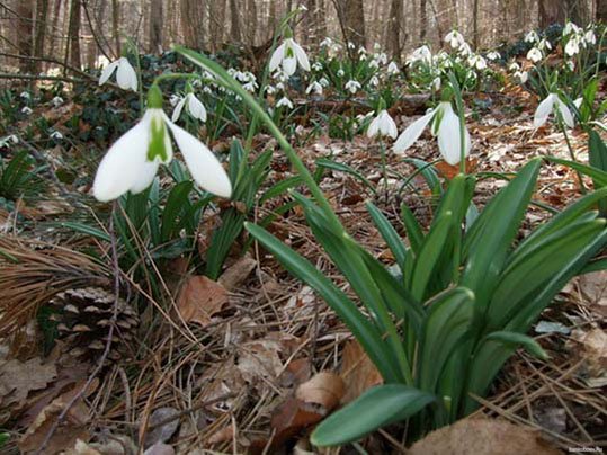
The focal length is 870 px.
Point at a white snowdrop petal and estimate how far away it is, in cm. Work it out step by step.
Location: (123, 163)
Edges: (100, 199), (149, 117)
Span in the image = sqrt((149 - 100)^2 + (199 - 117)^2) = 96 px
Actual span: about 3.0 cm
Distance from the camera = focal length * actual span / span in the image = 870 * 3.0 / 96 = 27.2 cm
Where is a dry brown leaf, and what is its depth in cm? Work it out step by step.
Location: (357, 372)
Edges: (355, 340), (359, 395)
Span in the image = sqrt((359 - 355)^2 + (395 - 340)^2) = 55 px
Actual span: about 2.2 cm
Distance from the camera = focal length * actual span / span in the image = 870 * 2.2 / 55 = 34.8 cm
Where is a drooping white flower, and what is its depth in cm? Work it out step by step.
Location: (153, 152)
Edges: (101, 160), (213, 154)
Span in the image = sqrt((213 - 101)^2 + (160 - 154)^2) = 112 px
Actual span: about 3.6 cm
Distance from the camera = focal length * actual span / span in the image = 870 * 3.6 / 112 = 28.0 cm
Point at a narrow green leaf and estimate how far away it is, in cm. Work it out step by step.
Location: (369, 413)
Edges: (310, 439), (428, 393)
Span in the image = sqrt((428 - 310)^2 + (439 - 393)^2) = 127 px
Actual span: about 4.0 cm
Distance from the camera = focal length * actual span / span in the image = 870 * 4.0 / 127 = 27.4 cm
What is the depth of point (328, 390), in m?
0.34
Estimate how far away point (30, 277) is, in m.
0.45
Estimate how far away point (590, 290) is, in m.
0.40
